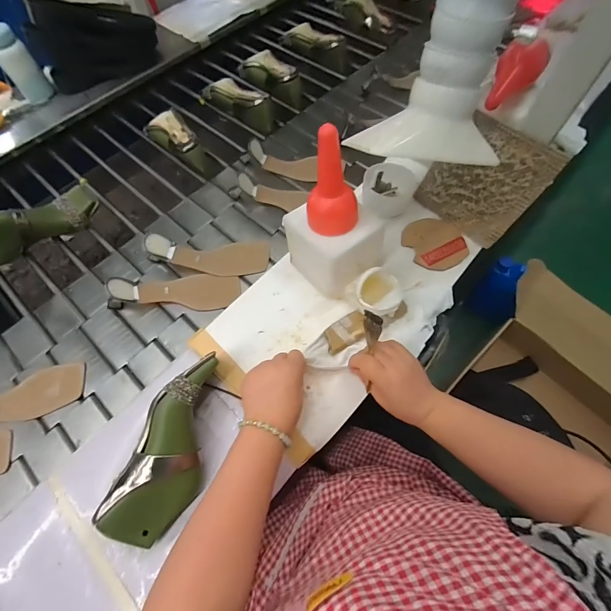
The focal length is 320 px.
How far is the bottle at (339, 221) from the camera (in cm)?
45.9
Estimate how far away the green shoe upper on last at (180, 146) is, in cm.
75.8
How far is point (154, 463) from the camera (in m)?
0.382
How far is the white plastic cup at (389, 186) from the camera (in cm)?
60.7
